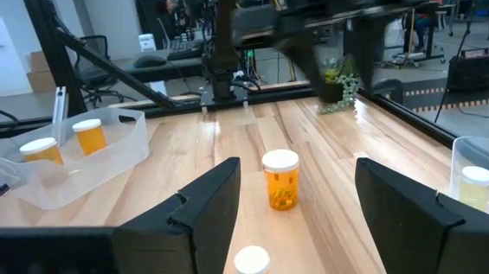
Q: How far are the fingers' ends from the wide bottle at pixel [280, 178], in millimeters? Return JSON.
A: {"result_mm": 237}
